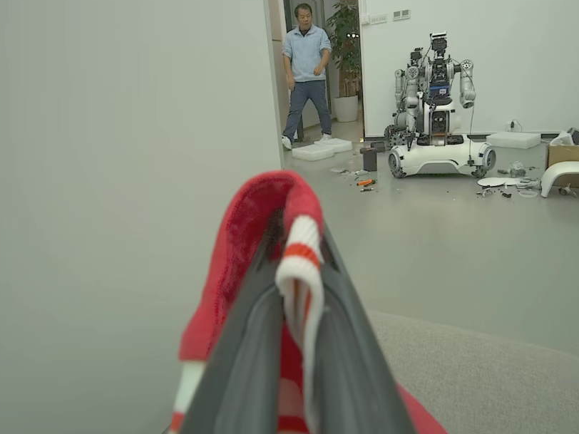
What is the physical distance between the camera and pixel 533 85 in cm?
288.8

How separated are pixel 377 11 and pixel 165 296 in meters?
3.51

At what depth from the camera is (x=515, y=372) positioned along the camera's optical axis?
491 millimetres

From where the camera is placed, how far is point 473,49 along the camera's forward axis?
9.840ft

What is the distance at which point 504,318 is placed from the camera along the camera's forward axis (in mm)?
1121

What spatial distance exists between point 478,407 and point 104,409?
606 millimetres

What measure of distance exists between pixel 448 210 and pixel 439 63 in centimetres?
116.0

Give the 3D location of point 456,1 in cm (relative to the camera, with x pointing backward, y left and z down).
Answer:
(-291.5, -145.6, -187.7)

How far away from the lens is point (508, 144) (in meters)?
3.01

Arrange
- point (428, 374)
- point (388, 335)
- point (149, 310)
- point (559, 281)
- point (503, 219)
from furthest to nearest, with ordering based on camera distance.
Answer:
point (503, 219)
point (559, 281)
point (149, 310)
point (388, 335)
point (428, 374)

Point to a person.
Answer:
(307, 63)

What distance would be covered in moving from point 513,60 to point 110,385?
140.86 inches

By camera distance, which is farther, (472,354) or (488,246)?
(488,246)

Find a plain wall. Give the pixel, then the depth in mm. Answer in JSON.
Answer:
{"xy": [43, 168], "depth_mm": 403}

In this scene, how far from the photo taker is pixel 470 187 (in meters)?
2.29

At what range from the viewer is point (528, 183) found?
218.8cm

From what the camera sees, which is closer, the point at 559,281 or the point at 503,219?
the point at 559,281

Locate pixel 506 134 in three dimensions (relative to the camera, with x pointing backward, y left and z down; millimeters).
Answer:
(-3046, -1923, -735)

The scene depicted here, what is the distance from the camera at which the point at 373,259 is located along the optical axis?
1.56 meters
